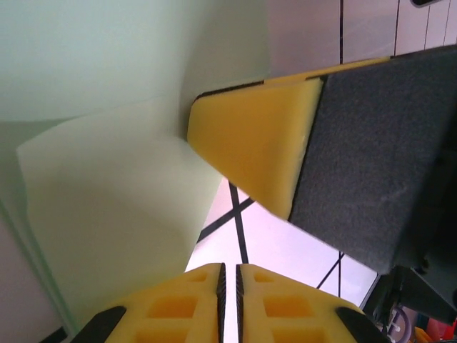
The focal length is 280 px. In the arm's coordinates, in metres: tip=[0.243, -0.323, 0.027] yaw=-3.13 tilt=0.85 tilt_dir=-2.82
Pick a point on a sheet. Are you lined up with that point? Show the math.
Sheet: pixel (107, 200)
Spot straight below the gripper: (195, 256)
Offset right in the picture ~ -0.031 m
Offset up in the picture ~ 0.030 m
Picture right, in the arm's axes = (cos(yaw), sin(yaw)) = (cos(-3.13), sin(-3.13)) = (-1.000, -0.012)
Picture up, in the arm's axes = (-sin(yaw), cos(yaw)) = (0.012, -1.000)
Move = offset right * picture right + offset up * picture up = -0.031 * (-1.000, -0.012) + 0.030 * (0.012, -1.000) = (0.031, -0.030) m
Goal = tip + move = (0.243, -0.323) + (0.031, -0.030) = (0.274, -0.353) m
Length of the move = sqrt(0.031**2 + (-0.030)**2) = 0.043 m
Lined up (within 0.02 m)? 0.043 >= 0.02, so no
